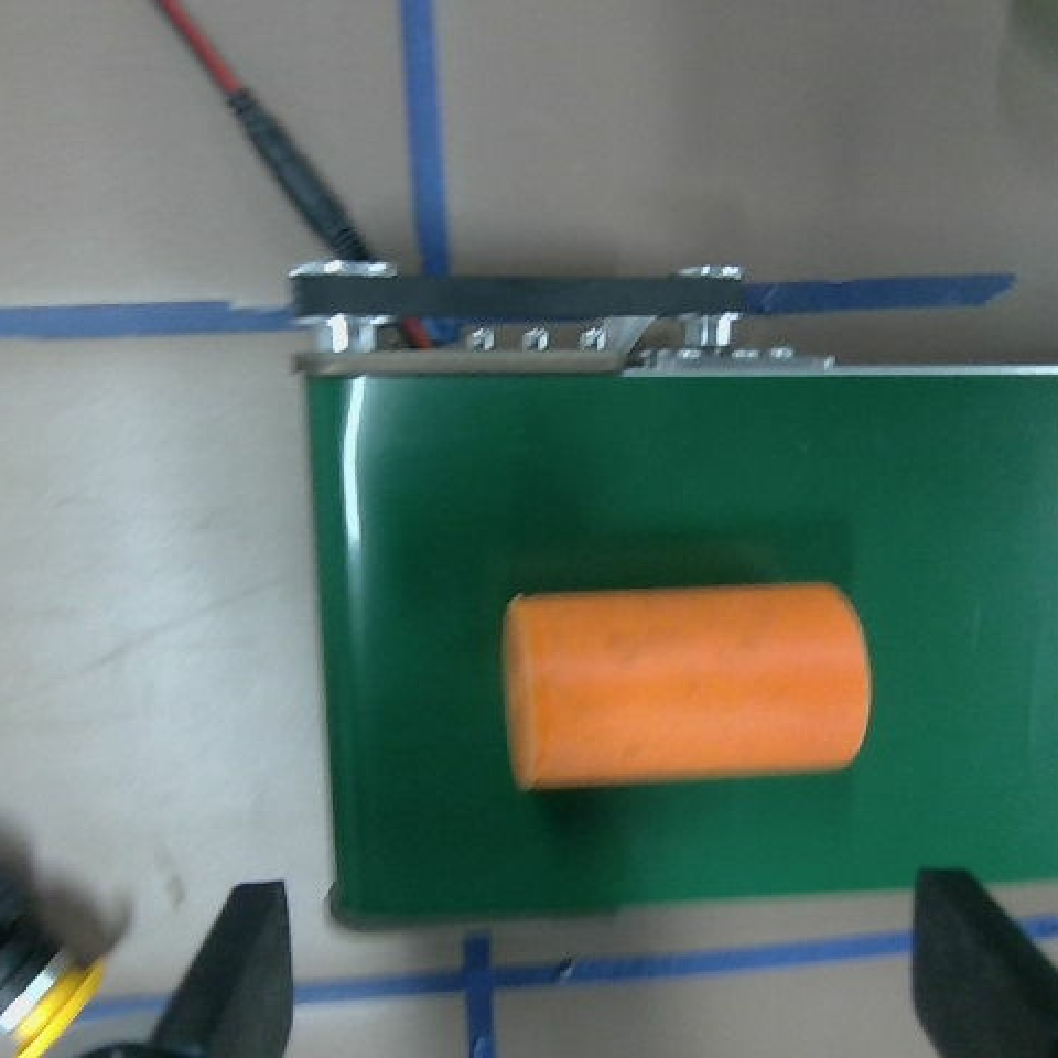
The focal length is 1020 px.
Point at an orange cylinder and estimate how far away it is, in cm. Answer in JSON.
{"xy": [666, 684], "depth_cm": 22.9}
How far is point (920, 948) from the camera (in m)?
0.14
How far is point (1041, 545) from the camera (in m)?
0.28
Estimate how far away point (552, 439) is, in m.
0.26
